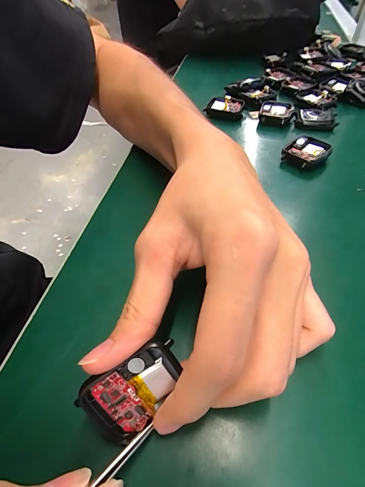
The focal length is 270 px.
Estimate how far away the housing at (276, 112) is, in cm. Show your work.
Edge pixels: (258, 113), (293, 113)
Real span: about 4.1 cm
Span in pixels = 293 - 258 = 35 px
Distance from the camera = focal length * real span / span in pixels = 270 * 4.1 / 35 = 31.6 cm
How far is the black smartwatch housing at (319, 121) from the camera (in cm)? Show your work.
Edge pixels: (293, 121), (339, 122)
Real span: about 5.2 cm
Span in pixels = sqrt((339 - 293)^2 + (122 - 121)^2) = 46 px
Distance from the camera = focal length * real span / span in pixels = 270 * 5.2 / 46 = 30.5 cm
